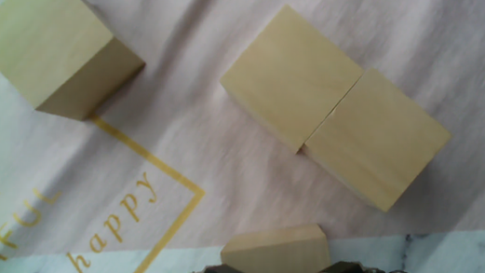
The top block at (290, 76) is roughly 60 millimetres across.
